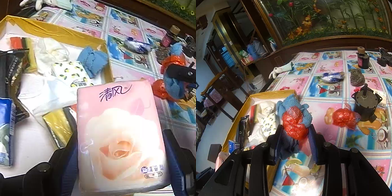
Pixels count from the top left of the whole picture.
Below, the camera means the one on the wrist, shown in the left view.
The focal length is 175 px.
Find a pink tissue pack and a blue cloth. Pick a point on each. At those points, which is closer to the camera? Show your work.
Pink tissue pack: pixel (119, 128), depth ≈ 10.3 cm
Blue cloth: pixel (92, 59), depth ≈ 30.4 cm
Compare the depths: 10.3 < 30.4
Closer: pink tissue pack
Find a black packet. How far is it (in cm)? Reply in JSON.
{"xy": [6, 78], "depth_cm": 19.4}
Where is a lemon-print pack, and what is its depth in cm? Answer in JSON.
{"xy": [71, 72], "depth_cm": 27.2}
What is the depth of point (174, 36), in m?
0.597
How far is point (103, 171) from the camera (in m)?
0.091
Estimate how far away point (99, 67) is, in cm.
30.4
